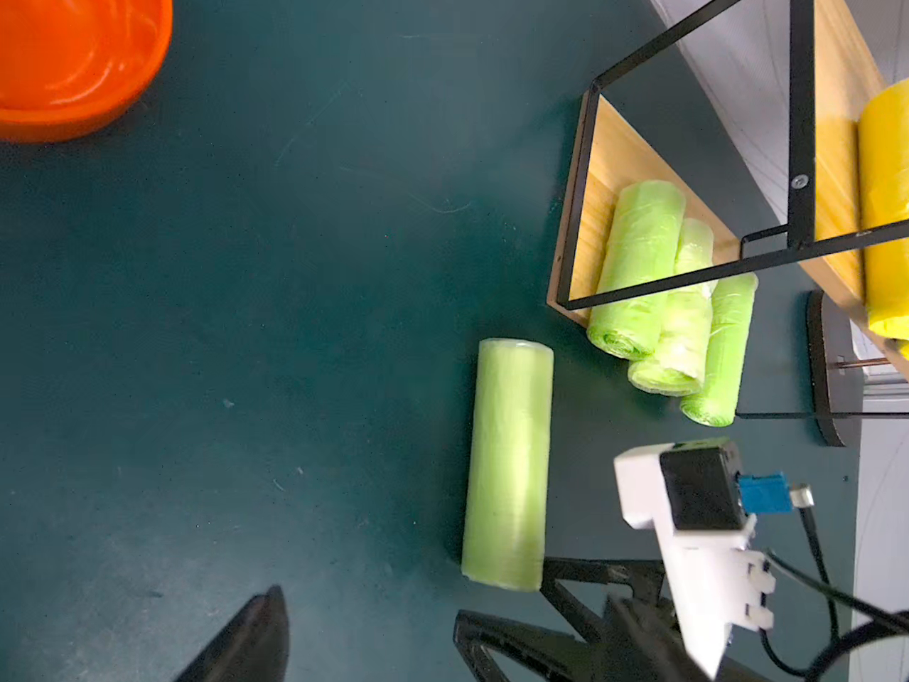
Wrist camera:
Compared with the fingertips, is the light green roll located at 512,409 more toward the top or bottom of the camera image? The light green roll located at 512,409 is nearer the top of the camera image than the fingertips.
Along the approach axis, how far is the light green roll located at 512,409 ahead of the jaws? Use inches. Looks like 7.2 inches.
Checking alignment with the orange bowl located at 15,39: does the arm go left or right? Hmm, left.
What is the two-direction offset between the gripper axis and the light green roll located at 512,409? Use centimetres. Move the gripper 4.0 centimetres to the right and 7.0 centimetres down.
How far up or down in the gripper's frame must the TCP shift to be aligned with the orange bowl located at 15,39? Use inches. The up/down offset of the orange bowl located at 15,39 from the tool axis, in the gripper frame, is 4.2 inches up.
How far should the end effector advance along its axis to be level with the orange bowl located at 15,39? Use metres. 0.163 metres or so.
